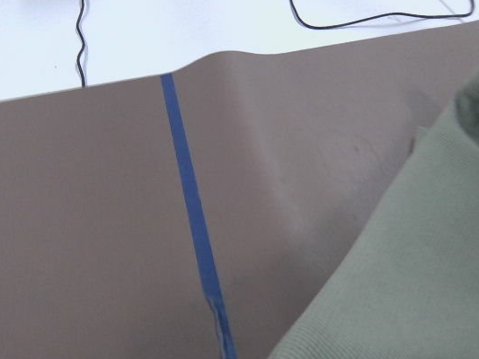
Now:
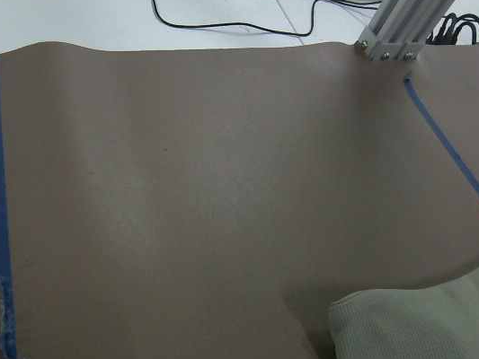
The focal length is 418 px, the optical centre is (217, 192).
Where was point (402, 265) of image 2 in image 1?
out of view
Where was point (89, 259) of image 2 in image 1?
[300, 277]
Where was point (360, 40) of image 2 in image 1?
out of view
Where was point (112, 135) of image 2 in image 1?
[297, 139]
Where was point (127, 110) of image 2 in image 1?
[307, 113]
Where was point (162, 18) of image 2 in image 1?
[305, 23]
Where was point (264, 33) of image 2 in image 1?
[418, 20]
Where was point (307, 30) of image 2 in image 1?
[468, 10]
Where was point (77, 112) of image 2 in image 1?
[257, 120]
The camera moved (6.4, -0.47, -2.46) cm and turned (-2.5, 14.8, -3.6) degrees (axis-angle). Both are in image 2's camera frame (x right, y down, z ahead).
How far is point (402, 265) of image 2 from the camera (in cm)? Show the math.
In image 1: out of view, so can't triangulate
Depth by eye ≈ 31.8 cm
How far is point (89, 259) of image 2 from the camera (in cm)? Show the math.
In image 1: (300, 277)
Lens distortion: small
Without the rotation = (300, 277) rotated by (2.5, -14.8, 3.6) degrees = (186, 258)
Disparity in x = 186 - 89 = 97 px
Pixels from centre = 186 - 217 = -31 px
Depth = (focal length * move right - pixels from centre * move ahead) / disparity = (418 * 6.4 - (-31) * (-2.46)) / 97 = (2675.2 - 76.26) / 97 = 2598.94 / 97 = 26.8 cm
